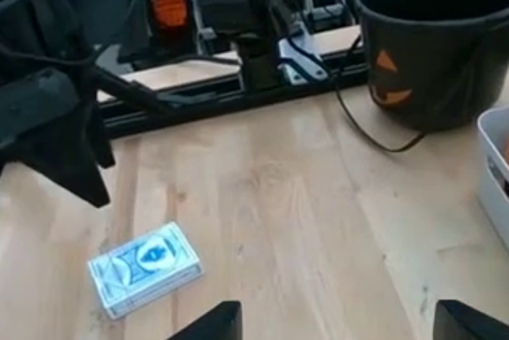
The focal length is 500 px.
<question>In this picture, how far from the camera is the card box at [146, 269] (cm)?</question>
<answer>45.5 centimeters</answer>
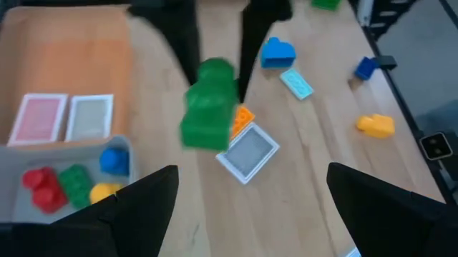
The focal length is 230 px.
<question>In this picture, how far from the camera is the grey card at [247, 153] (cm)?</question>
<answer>38.7 centimeters</answer>
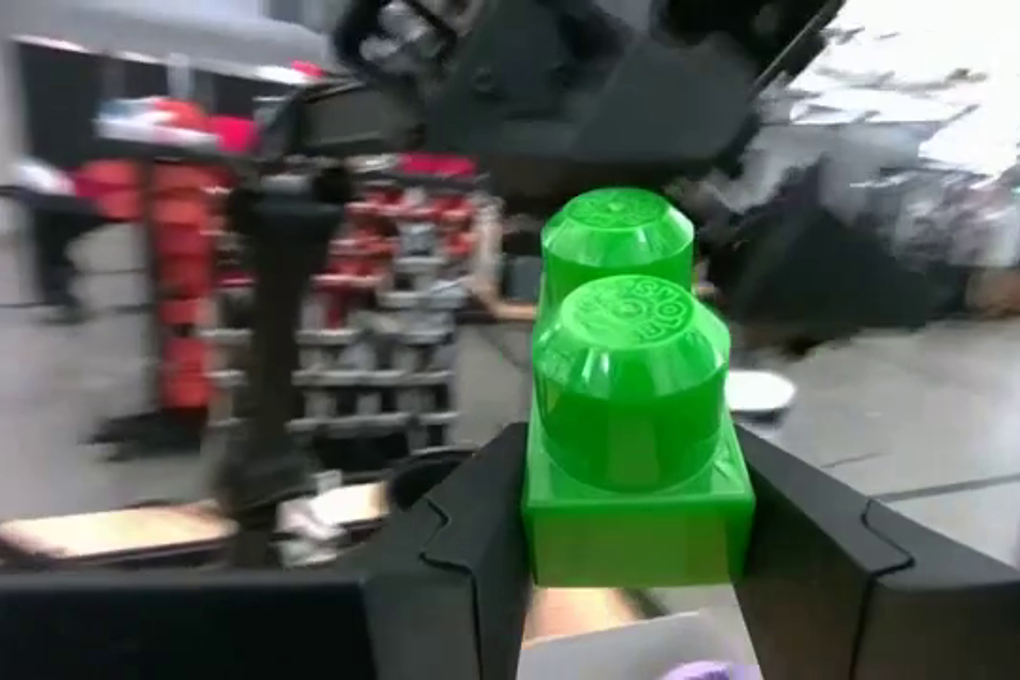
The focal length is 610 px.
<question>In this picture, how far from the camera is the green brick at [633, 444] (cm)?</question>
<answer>7.7 centimeters</answer>
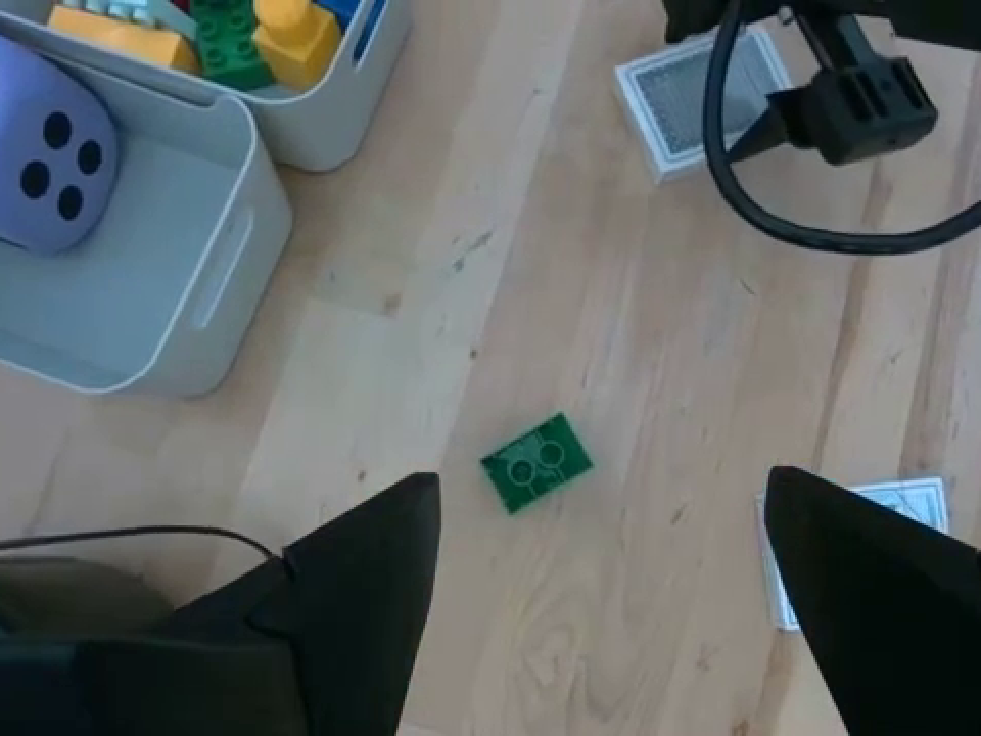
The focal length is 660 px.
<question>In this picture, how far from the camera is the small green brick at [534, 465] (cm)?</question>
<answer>32.4 centimeters</answer>
